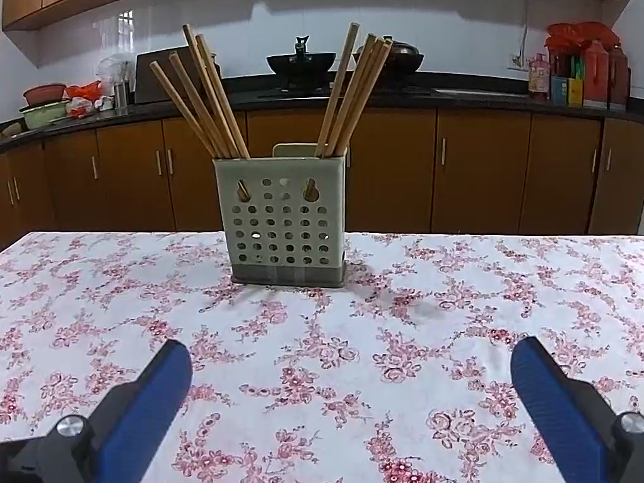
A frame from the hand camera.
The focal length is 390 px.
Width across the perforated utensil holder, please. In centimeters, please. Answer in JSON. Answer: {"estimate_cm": 13.0}
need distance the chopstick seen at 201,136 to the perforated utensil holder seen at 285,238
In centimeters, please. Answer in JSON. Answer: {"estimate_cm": 13.8}
